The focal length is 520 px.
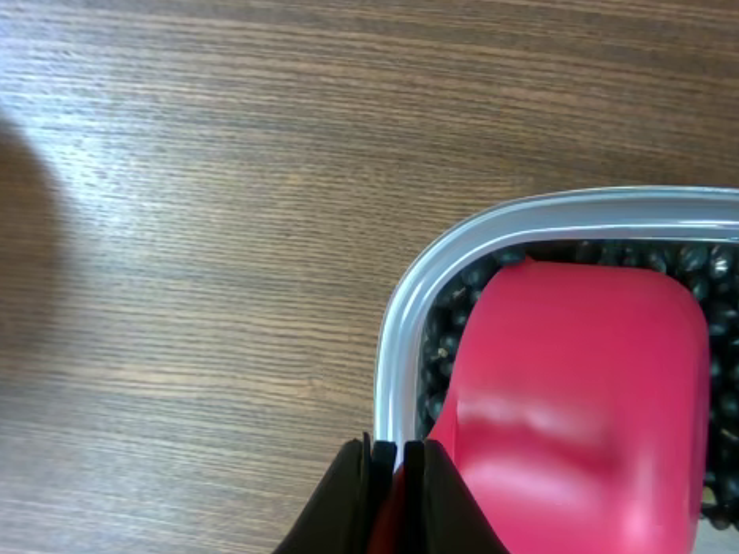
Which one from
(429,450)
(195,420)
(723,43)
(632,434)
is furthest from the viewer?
(195,420)

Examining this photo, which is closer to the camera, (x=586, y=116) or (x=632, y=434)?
(x=632, y=434)

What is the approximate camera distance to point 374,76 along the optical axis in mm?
191

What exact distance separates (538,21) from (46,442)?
0.871 ft

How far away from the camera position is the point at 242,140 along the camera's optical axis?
0.653 ft

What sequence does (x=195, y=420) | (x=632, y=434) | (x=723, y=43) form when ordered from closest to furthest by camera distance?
(x=632, y=434) < (x=723, y=43) < (x=195, y=420)

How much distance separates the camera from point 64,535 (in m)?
0.24

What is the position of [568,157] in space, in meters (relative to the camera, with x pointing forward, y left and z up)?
(0.189, -0.075, 0.045)

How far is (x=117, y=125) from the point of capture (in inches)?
7.98

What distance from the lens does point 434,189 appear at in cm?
19.5

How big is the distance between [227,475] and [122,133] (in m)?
0.15

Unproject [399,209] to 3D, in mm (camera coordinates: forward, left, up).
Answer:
(198, -12, 26)

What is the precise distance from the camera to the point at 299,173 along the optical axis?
0.20 m

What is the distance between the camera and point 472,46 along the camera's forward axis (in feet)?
0.61

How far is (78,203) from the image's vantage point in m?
0.21

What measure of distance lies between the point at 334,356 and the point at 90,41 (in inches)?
6.01

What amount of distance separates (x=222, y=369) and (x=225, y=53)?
0.12m

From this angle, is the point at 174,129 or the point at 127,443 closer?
the point at 174,129

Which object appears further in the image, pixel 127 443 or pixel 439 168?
pixel 127 443

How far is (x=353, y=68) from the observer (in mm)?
191

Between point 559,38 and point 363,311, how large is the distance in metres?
0.12

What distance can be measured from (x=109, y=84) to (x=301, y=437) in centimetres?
15.9

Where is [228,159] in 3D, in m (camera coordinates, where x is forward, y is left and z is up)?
(0.201, 0.054, 0.046)
